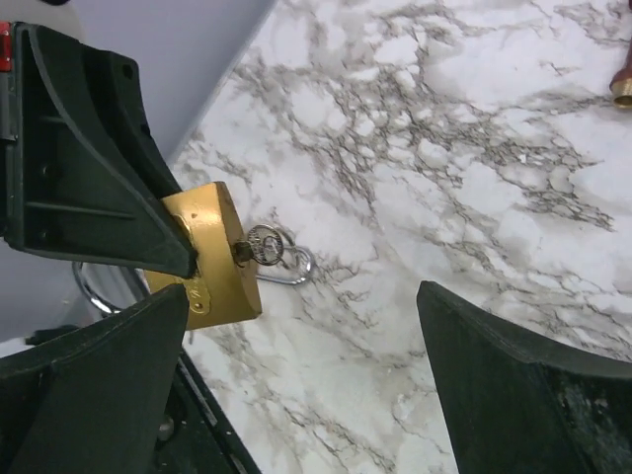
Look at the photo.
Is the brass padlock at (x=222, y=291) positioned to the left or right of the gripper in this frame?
Left

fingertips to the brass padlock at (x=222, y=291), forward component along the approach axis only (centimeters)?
About 1.4 cm

